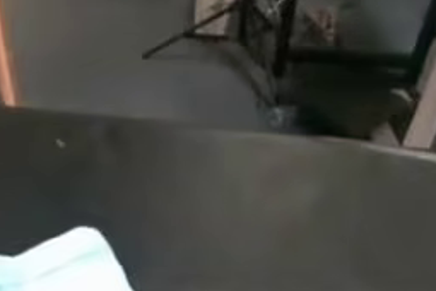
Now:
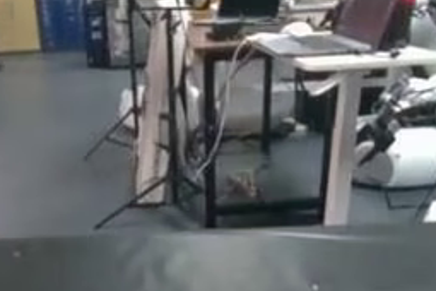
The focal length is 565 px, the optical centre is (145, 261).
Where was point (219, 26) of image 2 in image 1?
out of view
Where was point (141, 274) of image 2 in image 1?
[269, 222]
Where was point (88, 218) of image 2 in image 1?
[135, 43]
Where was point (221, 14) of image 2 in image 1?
out of view
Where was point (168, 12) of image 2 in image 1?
out of view
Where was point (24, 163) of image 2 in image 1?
out of view
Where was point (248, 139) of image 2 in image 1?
out of view
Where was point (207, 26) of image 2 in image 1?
out of view
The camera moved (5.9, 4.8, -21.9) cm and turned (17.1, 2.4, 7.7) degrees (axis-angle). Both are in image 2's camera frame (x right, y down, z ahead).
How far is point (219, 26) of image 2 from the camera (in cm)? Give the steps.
In image 1: out of view, so can't triangulate
Estimated depth ≈ 225.0 cm
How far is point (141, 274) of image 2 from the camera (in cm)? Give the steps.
In image 1: (269, 222)
Lens distortion: small
Without the rotation = (269, 222) rotated by (-17.1, -2.4, -7.7) degrees = (252, 377)
Disparity in x = 252 - 141 = 111 px
Pixels from centre = 252 - 145 = 107 px
Depth = (focal length × move right - pixels from centre × move ahead) / disparity = (565 × 5.9 - 107 × (-21.9)) / 111 = (3333.5 - (-2343.3)) / 111 = 5676.8 / 111 = 51.1 cm
